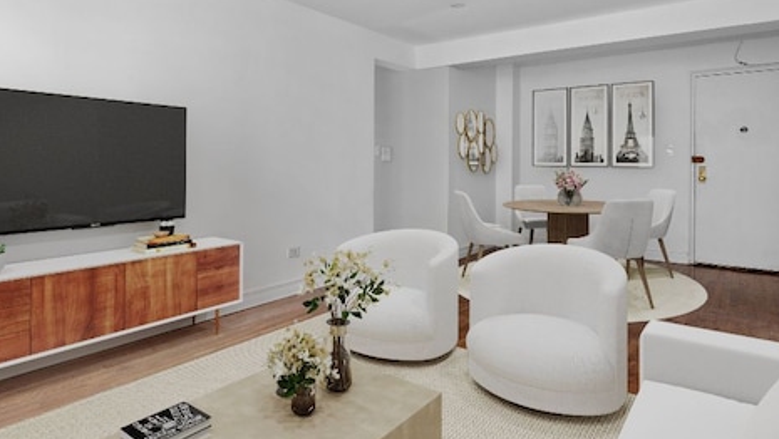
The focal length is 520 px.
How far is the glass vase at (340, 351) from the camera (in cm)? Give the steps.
Edges: (339, 318), (339, 392)
Real size: about 28.4 cm
Size in the image = 392 - 318 = 74 px
Distance from the camera = focal length * real size / size in the image = 520 * 28.4 / 74 = 199.6 cm
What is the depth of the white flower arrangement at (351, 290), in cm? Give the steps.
Edges: (302, 287), (389, 287)
Real size: about 33.4 cm
Size in the image = 389 - 302 = 87 px
Distance from the camera = focal length * real size / size in the image = 520 * 33.4 / 87 = 199.6 cm
